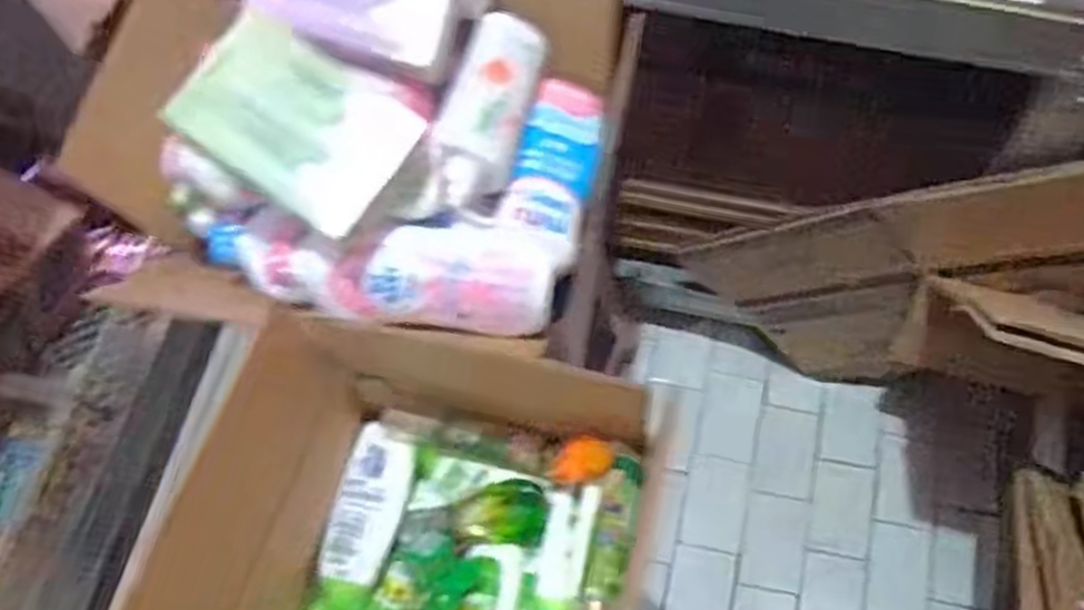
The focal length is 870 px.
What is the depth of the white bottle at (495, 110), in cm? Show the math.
Edges: (515, 15), (451, 209)
Real span: about 18.1 cm
Apparent span = sqrt((515 - 451)^2 + (209 - 15)^2) = 204 px
Depth = focal length * real span / apparent span = 870 * 18.1 / 204 = 77.2 cm
